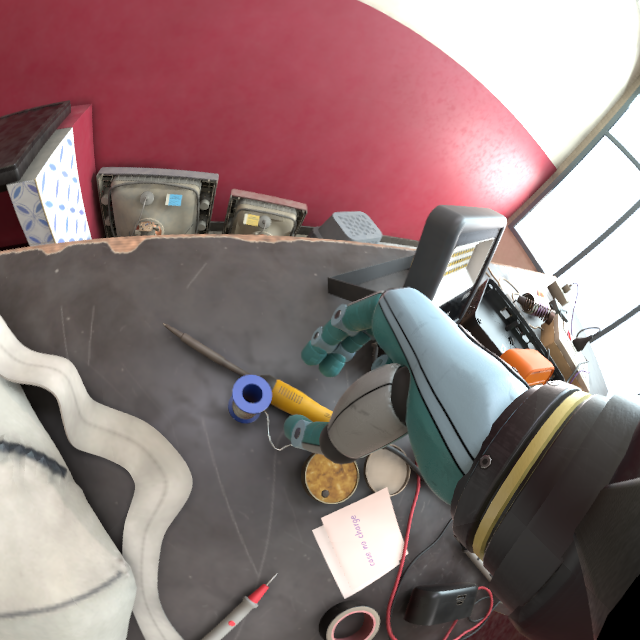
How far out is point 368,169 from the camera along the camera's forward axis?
1.199 meters

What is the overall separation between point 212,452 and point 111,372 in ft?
0.326

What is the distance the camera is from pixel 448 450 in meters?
0.065

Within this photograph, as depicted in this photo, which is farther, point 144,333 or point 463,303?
point 463,303

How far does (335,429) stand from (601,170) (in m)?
2.465

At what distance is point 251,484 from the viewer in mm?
178

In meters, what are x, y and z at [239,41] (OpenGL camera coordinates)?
(-0.248, 0.857, -0.540)

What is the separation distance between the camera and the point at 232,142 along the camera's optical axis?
88.7 centimetres

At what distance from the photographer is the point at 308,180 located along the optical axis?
1174 millimetres

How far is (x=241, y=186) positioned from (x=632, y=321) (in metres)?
2.499

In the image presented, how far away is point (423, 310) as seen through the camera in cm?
11.2

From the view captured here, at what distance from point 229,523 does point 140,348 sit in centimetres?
14.9

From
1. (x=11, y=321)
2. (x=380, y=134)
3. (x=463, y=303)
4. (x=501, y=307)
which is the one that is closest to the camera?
(x=11, y=321)

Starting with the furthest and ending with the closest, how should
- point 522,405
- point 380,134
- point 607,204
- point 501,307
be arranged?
point 607,204, point 380,134, point 501,307, point 522,405

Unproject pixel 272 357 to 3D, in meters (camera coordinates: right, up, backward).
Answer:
(-0.041, -0.032, -0.237)

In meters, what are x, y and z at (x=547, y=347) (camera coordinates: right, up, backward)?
(0.473, -0.057, -0.452)

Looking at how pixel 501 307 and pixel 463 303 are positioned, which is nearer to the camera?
pixel 463 303

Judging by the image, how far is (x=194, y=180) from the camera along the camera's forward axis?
2.895 ft

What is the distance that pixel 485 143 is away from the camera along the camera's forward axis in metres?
1.144

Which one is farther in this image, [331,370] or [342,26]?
[342,26]

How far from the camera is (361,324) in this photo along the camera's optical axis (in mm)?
162

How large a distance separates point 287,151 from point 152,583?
1.245 metres

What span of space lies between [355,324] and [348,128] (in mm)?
1127
